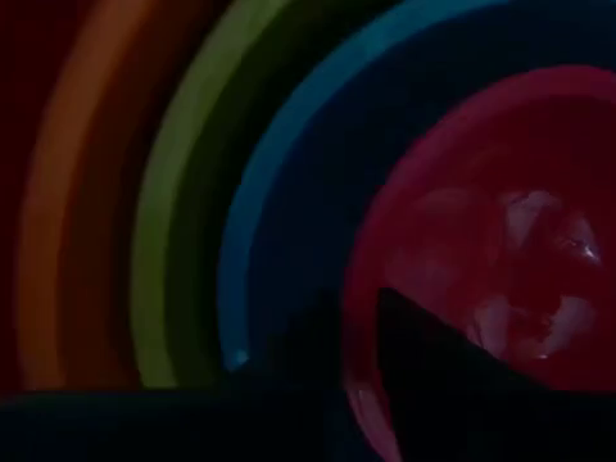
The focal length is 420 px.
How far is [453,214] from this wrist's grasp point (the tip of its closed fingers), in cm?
3.7

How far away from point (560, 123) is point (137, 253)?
111mm

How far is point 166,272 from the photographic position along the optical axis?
0.277 ft

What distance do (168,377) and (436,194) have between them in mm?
82

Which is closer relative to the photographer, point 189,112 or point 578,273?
point 189,112

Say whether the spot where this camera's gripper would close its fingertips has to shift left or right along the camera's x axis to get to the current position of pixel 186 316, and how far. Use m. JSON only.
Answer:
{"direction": "left", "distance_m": 0.041}

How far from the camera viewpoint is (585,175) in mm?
117

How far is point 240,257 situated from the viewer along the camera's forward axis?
0.090m

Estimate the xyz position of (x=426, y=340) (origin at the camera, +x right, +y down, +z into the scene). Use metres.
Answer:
(0.021, 0.020, 0.073)

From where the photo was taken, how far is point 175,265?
3.37 inches

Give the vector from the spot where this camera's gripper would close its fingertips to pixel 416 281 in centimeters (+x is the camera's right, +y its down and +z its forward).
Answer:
(1.5, -0.6, 0.6)

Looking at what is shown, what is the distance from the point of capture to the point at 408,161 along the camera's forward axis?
10.6 centimetres

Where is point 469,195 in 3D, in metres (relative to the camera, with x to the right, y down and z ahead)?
(0.046, -0.010, 0.117)

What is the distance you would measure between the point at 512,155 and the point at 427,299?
0.155 feet

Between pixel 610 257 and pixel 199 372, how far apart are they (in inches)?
4.79

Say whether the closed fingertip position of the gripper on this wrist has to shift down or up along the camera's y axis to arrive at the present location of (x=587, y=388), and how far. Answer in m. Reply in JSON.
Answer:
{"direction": "down", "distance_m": 0.028}

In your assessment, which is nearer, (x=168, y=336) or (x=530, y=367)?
(x=168, y=336)

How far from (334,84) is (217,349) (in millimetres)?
64

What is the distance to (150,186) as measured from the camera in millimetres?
82

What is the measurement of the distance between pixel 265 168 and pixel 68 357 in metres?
0.053

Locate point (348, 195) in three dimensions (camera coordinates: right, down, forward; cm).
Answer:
(1.0, -0.9, 10.5)

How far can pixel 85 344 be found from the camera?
0.081 m

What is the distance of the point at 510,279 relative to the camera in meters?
0.121

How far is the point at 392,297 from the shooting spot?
3.82 inches

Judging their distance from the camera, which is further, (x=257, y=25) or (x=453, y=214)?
(x=453, y=214)
